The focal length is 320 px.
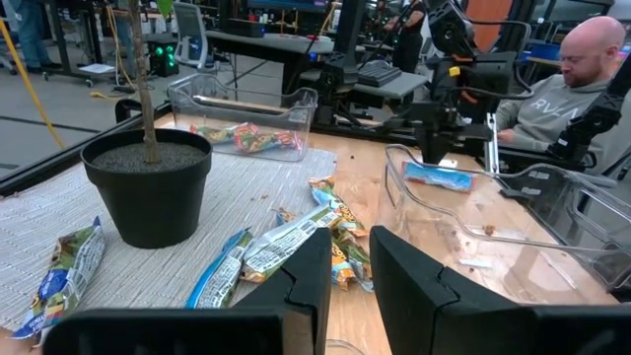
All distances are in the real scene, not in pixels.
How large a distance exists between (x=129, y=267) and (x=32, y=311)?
8.0 cm

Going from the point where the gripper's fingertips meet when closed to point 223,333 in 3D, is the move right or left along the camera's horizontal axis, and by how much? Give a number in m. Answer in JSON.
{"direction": "left", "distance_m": 0.021}

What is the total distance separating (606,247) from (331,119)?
541mm

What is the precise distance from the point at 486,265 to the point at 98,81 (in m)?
4.440

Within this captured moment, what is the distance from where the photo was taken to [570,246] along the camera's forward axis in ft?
1.445

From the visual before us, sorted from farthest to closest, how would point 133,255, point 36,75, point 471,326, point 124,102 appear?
point 36,75, point 124,102, point 133,255, point 471,326

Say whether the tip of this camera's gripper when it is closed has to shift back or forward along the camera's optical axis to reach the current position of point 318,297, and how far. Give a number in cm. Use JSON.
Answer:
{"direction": "back", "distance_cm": 4.6}

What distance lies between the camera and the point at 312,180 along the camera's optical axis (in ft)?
1.565

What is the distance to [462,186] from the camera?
0.588m

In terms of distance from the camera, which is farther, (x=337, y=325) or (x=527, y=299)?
(x=527, y=299)

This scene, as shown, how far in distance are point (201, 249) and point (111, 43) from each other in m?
4.416

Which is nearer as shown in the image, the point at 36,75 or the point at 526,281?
the point at 526,281

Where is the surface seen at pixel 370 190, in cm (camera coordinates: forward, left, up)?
(52.7, -8.6, -1.7)

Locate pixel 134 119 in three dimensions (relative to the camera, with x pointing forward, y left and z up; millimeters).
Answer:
(633, 367, 122)

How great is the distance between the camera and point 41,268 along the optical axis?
29.1cm

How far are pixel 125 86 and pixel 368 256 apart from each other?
13.819 feet

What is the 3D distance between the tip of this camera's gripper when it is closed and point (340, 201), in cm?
30.0

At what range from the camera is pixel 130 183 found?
0.281 meters

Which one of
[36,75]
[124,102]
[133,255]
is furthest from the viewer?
[36,75]

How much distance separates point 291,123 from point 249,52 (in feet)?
2.466

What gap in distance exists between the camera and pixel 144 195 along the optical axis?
29.2cm

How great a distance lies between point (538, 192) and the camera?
52.8 cm

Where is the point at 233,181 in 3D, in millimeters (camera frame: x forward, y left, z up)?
(486, 129, -2)

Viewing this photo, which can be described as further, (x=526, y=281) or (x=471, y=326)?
(x=526, y=281)

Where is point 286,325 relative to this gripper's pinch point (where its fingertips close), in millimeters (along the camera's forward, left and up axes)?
(-73, 14, 2)

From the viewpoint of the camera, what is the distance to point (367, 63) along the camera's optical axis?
1.286 meters

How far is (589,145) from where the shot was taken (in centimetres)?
74.0
